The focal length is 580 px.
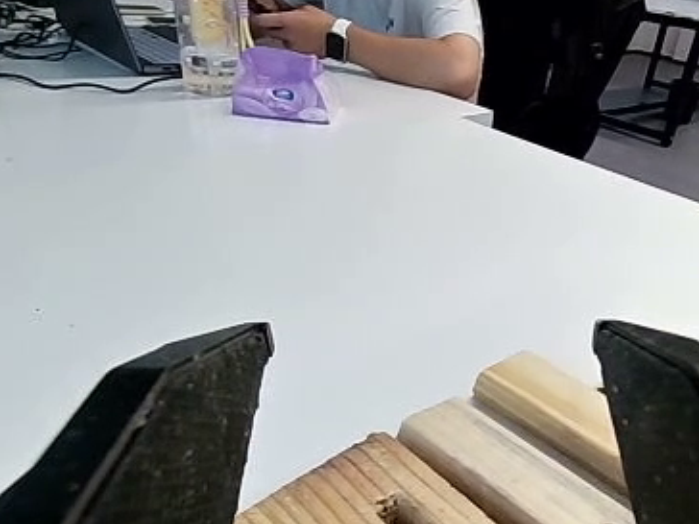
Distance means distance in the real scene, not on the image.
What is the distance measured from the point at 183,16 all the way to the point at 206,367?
778mm

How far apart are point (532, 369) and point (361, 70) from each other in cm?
84.6

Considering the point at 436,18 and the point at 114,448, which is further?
the point at 436,18

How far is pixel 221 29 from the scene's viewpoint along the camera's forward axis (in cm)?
76.8

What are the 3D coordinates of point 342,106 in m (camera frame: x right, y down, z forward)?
(-0.007, -0.216, 0.831)

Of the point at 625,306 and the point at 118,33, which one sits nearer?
the point at 625,306

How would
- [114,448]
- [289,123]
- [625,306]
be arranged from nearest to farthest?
[114,448] < [625,306] < [289,123]

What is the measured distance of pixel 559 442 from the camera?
0.775ft

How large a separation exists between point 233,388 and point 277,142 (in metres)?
0.62

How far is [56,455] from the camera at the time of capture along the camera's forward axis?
61 mm

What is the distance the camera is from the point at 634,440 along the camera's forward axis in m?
0.08

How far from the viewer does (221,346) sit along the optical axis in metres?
0.09

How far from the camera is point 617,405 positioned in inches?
3.37

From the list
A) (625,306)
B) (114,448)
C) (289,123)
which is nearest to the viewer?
(114,448)

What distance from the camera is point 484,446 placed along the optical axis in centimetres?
23.8

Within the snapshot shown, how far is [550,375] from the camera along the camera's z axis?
0.27m

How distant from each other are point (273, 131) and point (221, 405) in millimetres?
666

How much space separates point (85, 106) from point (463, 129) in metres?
0.47

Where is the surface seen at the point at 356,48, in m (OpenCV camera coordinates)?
(0.013, -0.334, 0.943)

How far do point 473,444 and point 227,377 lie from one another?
0.18m

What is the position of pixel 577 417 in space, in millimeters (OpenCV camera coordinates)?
(99, 67, 240)

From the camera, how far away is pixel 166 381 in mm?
71

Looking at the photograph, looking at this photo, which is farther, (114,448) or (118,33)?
(118,33)
